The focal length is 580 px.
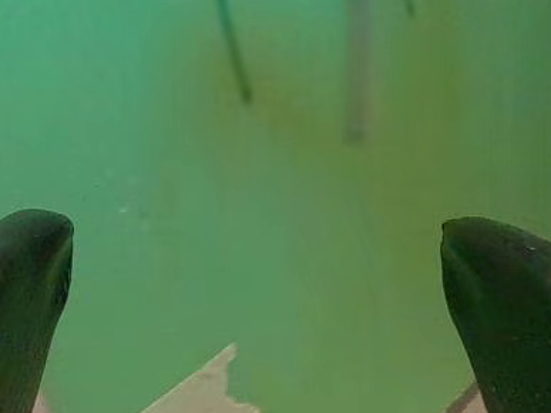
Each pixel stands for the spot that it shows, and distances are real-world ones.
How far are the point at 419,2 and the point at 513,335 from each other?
201mm

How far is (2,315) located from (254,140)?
0.461ft

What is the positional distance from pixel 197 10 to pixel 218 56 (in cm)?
1.6

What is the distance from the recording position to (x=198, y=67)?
180mm

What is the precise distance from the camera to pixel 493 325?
8.8cm

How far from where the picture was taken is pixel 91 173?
0.529ft

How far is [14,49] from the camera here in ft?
0.458

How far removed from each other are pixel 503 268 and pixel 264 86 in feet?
0.423

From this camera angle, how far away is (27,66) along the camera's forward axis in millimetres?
143

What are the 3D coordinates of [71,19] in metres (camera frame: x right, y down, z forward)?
(-0.054, -0.050, 0.148)

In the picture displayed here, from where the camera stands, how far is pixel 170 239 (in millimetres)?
184

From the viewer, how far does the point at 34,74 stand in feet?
0.473

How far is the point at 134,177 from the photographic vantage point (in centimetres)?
17.1

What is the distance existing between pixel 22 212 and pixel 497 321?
74 mm

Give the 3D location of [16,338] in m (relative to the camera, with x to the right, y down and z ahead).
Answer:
(-0.034, 0.017, 0.073)

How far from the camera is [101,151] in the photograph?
162 millimetres

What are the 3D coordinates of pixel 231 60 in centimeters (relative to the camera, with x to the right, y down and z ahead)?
(-1.5, -4.7, 18.7)
